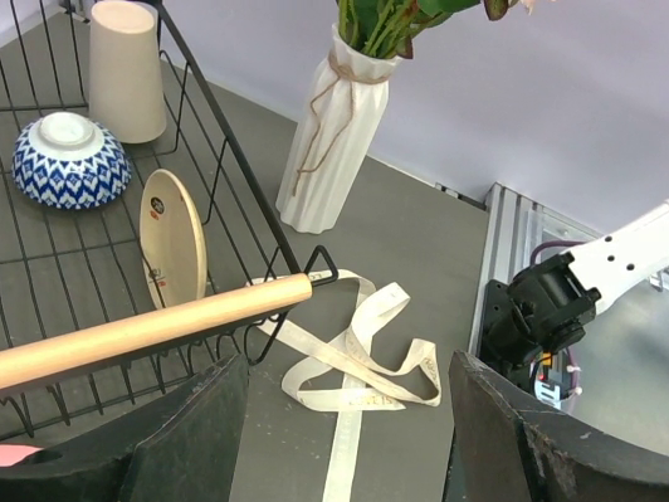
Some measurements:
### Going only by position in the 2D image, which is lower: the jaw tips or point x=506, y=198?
The jaw tips.

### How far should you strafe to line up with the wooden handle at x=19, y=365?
168 millimetres to the left.

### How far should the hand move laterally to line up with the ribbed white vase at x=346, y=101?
2 millimetres to the left.

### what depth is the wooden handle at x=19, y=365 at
About 250 millimetres.

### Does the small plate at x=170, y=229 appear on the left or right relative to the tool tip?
Left.

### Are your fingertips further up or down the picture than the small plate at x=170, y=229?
Down.

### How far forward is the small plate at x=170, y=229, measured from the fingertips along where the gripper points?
About 284 millimetres.

